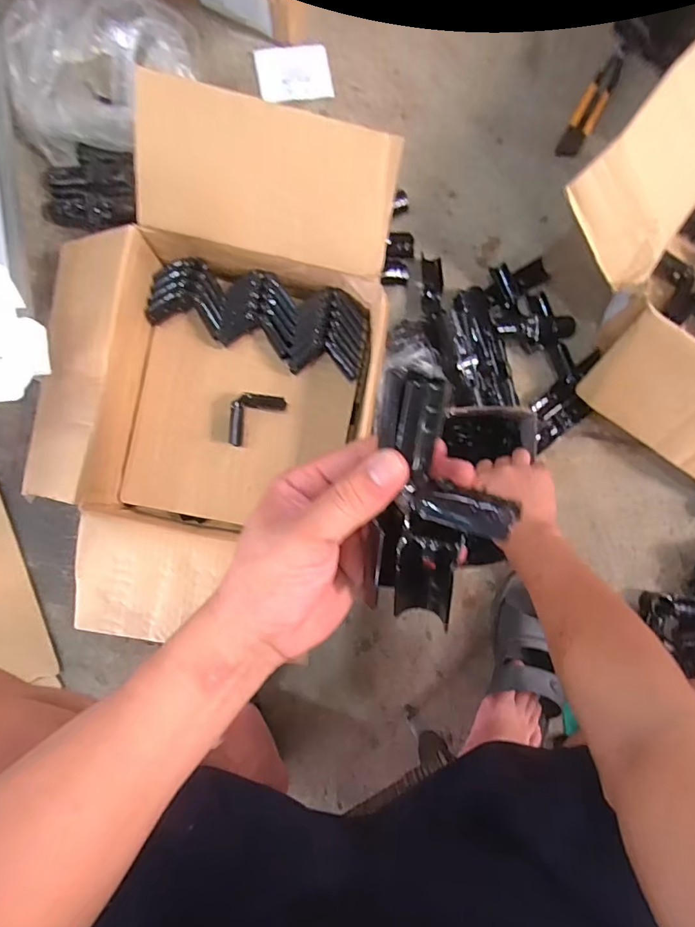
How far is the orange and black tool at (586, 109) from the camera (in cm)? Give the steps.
Opposite edges: (622, 48), (564, 157)
True size across the view ≈ 17.7 cm
Size in the image = √((622 − 564)² + (157 − 48)²) = 123 px
Focal length ≈ 500 px
Distance from the camera = focal length × true size / size in the image = 500 × 17.7 / 123 = 72.0 cm
